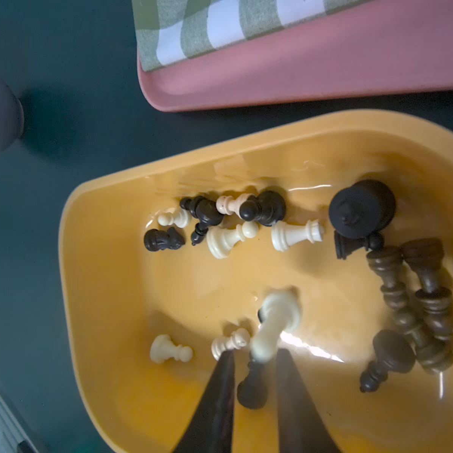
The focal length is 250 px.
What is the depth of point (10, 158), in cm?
39.1
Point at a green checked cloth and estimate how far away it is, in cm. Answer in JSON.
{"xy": [183, 29], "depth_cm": 17.2}
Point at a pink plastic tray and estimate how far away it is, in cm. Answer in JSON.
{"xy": [389, 46], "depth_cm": 12.1}
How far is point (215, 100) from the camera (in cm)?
16.7
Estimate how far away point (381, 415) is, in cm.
13.8
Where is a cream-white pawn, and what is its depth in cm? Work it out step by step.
Pixel: (163, 350)
Edge pixels: (150, 348), (191, 348)
Span in pixels = 191 - 150 = 41 px
True span ~ 3.5 cm
Depth = focal length * true span / span in pixels = 250 * 3.5 / 41 = 21.3 cm
